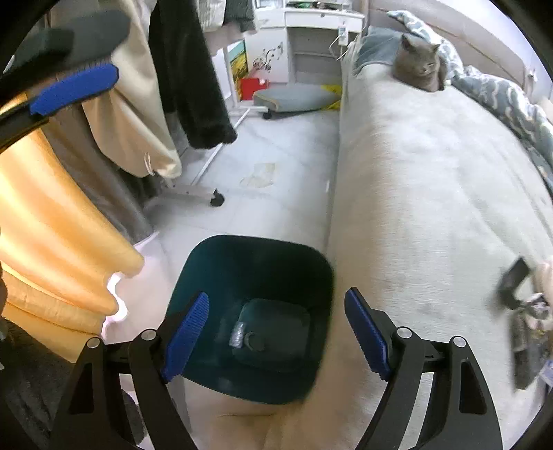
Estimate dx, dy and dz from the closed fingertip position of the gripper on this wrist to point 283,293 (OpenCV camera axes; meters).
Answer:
(0.017, 0.104, 0.352)

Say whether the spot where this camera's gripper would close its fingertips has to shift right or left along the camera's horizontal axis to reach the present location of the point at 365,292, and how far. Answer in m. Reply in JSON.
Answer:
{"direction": "right", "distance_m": 0.073}

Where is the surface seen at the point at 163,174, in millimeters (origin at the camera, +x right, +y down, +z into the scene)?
(-249, -130, 414)

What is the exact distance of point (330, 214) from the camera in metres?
0.678

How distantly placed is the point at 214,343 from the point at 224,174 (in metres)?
0.638

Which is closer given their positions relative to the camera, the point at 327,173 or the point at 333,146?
the point at 327,173

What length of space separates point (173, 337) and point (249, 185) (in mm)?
744

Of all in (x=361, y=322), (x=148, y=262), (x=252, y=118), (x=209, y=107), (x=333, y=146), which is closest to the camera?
(x=361, y=322)

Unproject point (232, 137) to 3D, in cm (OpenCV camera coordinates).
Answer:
(-10.2, -22.5, 45.7)

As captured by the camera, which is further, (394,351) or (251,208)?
(251,208)

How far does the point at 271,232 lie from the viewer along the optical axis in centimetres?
65.9

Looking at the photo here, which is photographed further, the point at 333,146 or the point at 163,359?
the point at 333,146

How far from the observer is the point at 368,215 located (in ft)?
0.699

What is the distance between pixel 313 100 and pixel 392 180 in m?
1.104

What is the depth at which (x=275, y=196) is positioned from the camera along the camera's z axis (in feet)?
2.426

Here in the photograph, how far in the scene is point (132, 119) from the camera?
297 mm

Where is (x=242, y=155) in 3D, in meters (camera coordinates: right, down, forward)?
(-0.145, -0.341, 0.885)

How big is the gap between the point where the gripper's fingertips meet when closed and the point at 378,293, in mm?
79

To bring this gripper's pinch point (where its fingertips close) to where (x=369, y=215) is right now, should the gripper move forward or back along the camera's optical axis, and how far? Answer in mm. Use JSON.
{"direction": "forward", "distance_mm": 81}

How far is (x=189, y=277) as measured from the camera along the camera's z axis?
0.306 meters

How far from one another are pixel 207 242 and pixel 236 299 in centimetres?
23.0

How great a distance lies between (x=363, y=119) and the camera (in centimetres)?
37.1

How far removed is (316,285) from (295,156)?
648mm

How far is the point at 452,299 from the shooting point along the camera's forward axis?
0.338 ft

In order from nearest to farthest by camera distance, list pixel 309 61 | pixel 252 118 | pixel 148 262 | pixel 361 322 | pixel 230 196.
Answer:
1. pixel 361 322
2. pixel 148 262
3. pixel 230 196
4. pixel 252 118
5. pixel 309 61

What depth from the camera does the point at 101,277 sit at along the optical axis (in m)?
0.499

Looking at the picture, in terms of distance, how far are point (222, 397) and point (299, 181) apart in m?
0.748
